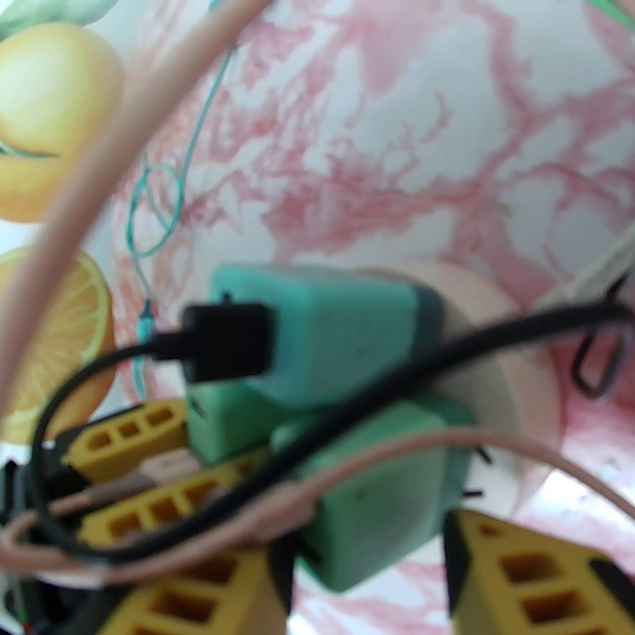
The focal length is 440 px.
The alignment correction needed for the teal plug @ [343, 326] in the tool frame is 0.8 cm to the left and 4.2 cm up.
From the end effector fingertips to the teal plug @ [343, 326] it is 4.8 cm.
